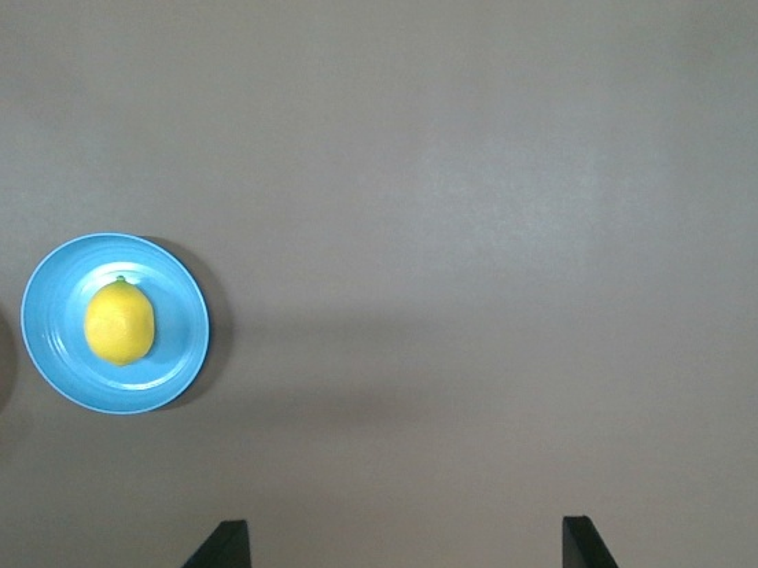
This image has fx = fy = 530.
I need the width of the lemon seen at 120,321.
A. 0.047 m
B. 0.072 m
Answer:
B
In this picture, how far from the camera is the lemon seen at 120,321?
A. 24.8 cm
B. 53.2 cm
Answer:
B
